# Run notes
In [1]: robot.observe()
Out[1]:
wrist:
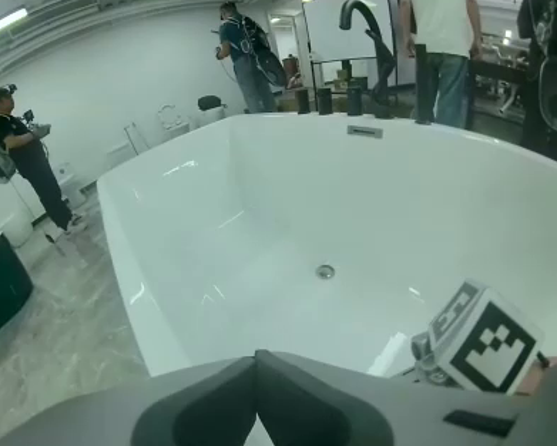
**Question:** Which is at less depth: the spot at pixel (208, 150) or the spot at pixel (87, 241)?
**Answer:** the spot at pixel (208, 150)

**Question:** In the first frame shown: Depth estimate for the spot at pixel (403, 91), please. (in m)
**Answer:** approx. 2.854m

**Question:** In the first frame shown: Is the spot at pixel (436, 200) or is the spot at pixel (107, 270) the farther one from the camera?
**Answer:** the spot at pixel (107, 270)

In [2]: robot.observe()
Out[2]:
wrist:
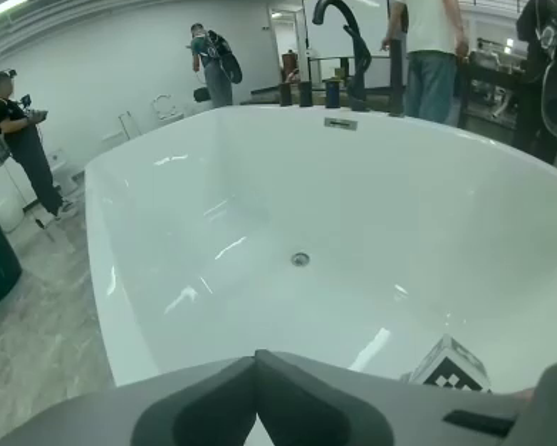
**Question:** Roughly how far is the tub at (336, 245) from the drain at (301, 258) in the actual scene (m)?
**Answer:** approx. 0.136m

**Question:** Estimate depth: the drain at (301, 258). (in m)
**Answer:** approx. 0.787m

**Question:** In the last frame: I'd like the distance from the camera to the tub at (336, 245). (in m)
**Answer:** approx. 0.753m

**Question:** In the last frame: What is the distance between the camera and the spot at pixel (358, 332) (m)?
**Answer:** approx. 0.554m

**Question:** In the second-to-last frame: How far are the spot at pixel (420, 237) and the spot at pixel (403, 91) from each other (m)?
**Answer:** approx. 3.381m

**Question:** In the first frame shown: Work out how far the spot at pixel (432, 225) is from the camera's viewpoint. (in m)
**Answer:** approx. 0.542m

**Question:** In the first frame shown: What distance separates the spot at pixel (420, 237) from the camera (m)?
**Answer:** approx. 0.572m

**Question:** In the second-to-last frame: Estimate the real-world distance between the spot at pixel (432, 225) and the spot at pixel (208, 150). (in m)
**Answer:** approx. 0.913m

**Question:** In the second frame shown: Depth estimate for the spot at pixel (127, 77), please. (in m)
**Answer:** approx. 2.748m

